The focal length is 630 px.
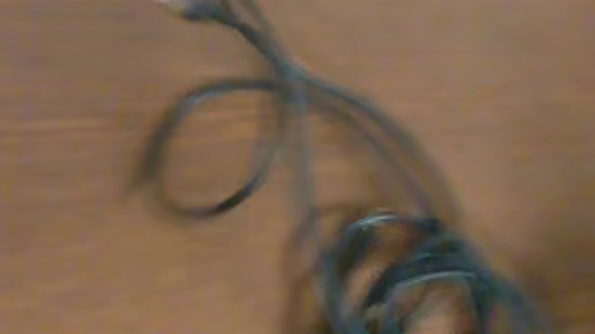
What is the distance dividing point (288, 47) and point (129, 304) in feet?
0.68

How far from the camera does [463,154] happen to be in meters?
0.45

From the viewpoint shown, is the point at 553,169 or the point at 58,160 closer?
the point at 58,160

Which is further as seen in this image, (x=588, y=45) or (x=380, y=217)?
(x=588, y=45)

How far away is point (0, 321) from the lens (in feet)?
1.11

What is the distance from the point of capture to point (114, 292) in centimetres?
35.7

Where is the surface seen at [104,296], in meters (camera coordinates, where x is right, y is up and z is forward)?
(-0.105, -0.072, 0.355)

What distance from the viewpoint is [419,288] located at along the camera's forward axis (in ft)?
1.31

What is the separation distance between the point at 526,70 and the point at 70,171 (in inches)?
13.93

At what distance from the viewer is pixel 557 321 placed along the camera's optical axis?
41.5 centimetres

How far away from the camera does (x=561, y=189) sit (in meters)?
0.46

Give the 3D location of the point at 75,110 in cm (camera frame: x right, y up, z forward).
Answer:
(-13.2, 3.4, 39.5)

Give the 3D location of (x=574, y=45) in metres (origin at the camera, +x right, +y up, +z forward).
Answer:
(0.245, 0.108, 0.528)

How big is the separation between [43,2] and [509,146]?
338 mm

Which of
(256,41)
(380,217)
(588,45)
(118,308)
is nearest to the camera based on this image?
(118,308)

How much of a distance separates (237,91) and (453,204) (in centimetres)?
16.9

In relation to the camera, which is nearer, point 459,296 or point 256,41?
point 459,296

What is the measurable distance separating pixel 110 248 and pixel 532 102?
0.34m

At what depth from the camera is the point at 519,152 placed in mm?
465

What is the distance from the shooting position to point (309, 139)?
0.43 metres

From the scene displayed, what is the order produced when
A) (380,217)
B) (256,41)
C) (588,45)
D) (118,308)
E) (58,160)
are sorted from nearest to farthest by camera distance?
(118,308) < (58,160) < (380,217) < (256,41) < (588,45)

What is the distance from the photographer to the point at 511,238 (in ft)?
1.42

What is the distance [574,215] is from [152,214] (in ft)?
1.00
